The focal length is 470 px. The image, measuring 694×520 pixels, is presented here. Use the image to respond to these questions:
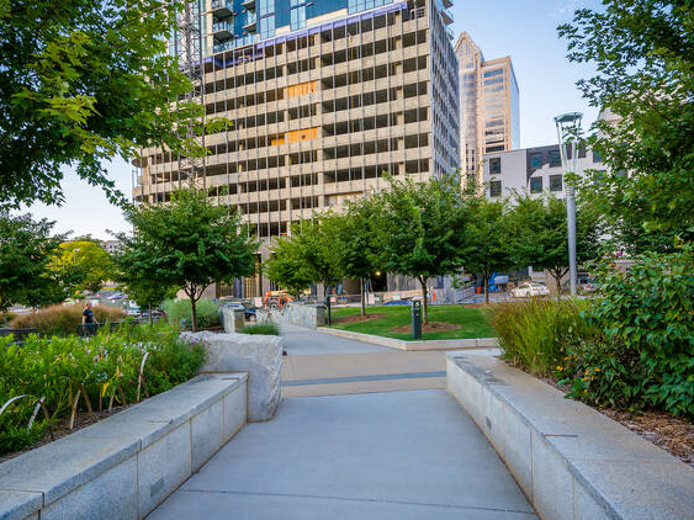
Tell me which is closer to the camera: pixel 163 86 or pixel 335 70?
pixel 163 86

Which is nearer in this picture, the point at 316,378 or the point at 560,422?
the point at 560,422

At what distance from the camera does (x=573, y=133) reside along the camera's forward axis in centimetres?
1081

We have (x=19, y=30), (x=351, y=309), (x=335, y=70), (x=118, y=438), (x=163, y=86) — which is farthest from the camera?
(x=335, y=70)

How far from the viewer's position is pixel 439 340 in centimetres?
1451

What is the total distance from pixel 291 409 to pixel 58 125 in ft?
16.3

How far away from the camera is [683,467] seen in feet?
9.96

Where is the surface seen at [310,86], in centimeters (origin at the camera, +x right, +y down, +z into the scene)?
(-477, -2178, 5893)

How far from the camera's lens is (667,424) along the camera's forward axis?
4099 millimetres

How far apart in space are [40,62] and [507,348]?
7.08 m

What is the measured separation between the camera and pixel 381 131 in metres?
55.4

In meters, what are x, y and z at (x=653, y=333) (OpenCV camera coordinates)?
(2.56, 0.62, 4.19)

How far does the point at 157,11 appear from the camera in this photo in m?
6.05

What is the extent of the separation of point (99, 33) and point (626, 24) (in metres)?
8.54

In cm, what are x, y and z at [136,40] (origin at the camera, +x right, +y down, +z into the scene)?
(-269, -281, 579)

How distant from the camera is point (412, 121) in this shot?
5482 centimetres

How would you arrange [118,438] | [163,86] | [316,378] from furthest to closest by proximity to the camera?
[316,378]
[163,86]
[118,438]

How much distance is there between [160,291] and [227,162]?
45.1m

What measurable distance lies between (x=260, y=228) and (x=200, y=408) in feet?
186

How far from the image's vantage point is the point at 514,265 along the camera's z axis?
93.4 ft

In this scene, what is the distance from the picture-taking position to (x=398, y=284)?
5329cm

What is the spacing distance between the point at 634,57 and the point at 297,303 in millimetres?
22609

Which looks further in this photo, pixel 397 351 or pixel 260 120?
pixel 260 120
